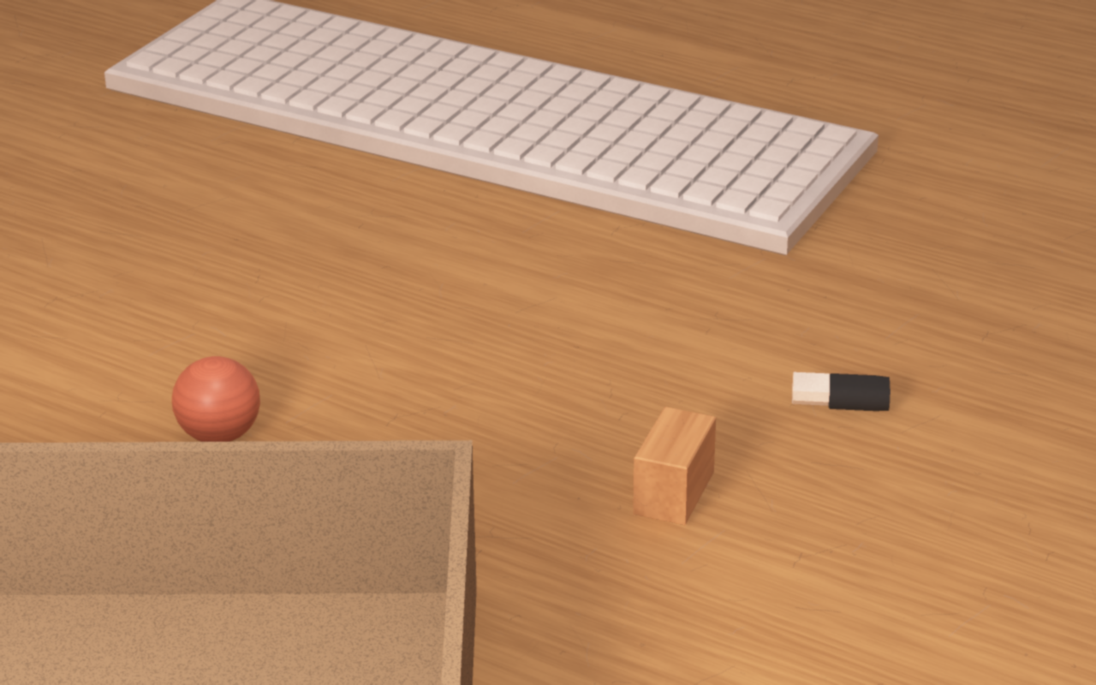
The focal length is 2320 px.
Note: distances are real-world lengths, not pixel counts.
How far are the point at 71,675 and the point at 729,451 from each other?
0.312 m

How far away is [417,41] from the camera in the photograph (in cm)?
138.4

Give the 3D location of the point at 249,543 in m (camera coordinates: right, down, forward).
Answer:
(-0.122, 0.082, 0.944)

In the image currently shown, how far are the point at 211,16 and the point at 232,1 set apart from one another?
25 mm

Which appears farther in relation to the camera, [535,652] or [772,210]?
[772,210]

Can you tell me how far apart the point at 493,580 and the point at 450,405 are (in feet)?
0.442

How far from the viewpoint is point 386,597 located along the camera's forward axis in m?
0.956

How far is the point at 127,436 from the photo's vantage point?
106.2 centimetres

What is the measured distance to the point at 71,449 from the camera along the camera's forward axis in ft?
3.024

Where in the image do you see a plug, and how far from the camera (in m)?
(842, 390), 1.069 m

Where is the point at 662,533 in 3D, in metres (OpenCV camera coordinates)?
(0.049, 0.082, 0.997)

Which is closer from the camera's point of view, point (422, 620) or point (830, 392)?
point (422, 620)

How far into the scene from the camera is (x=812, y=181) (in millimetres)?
1233

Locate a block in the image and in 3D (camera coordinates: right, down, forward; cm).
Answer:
[674, 466], at (5.4, 5.3, 98.6)

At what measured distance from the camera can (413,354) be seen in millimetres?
1120

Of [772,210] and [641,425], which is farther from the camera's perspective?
[772,210]

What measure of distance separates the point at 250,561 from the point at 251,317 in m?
0.227

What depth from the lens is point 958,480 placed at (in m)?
1.028

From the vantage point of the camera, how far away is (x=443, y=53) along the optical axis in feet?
4.496
